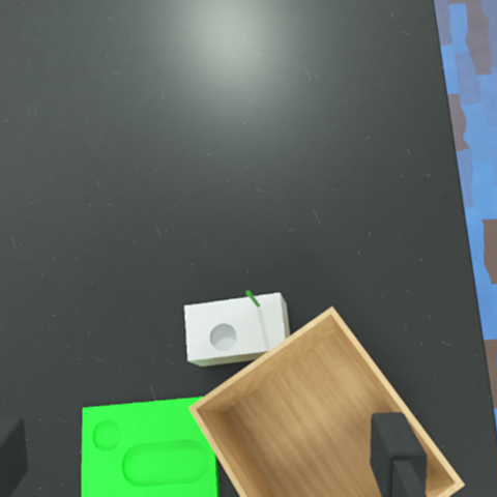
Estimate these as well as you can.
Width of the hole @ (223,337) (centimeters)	3 centimeters
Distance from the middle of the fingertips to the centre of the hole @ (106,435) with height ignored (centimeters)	21 centimeters
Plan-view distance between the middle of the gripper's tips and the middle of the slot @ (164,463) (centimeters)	15 centimeters
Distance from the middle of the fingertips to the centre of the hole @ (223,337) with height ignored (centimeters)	12 centimeters
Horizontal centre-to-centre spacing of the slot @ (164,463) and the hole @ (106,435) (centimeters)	7 centimeters
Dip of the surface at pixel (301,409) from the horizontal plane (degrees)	0°
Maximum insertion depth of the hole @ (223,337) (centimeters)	1 centimeter
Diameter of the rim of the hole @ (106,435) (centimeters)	3 centimeters
